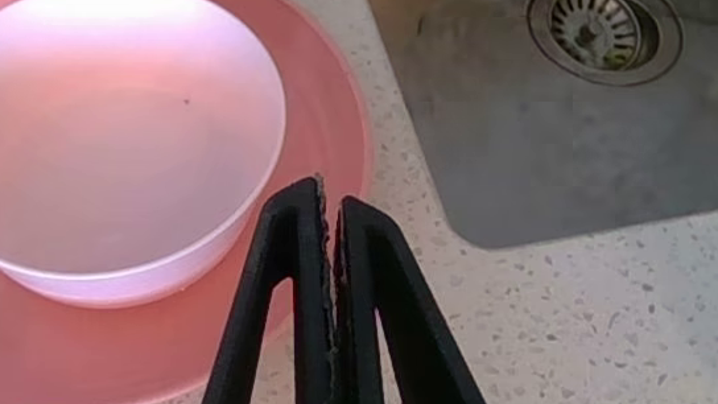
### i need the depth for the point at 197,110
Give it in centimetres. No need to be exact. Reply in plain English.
Measured from the camera, the point at 197,110 is 32 centimetres away.

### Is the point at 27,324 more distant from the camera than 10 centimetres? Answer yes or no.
yes

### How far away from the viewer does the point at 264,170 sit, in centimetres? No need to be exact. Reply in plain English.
From the viewpoint of this photo, the point at 264,170 is 28 centimetres away.

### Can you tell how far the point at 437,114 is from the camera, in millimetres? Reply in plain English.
The z-distance from the camera to the point at 437,114 is 653 millimetres.

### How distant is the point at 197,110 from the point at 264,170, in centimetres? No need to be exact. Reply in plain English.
The distance from the point at 264,170 to the point at 197,110 is 5 centimetres.

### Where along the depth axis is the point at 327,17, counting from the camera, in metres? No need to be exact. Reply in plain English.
The point at 327,17 appears at a camera distance of 0.38 metres.

